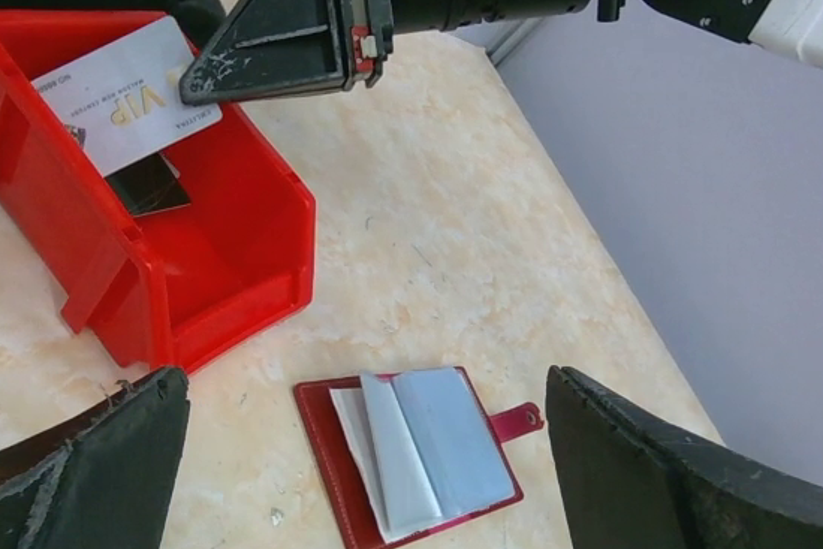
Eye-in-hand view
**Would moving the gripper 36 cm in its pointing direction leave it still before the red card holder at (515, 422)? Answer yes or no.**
No.

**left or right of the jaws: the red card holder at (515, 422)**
Right.

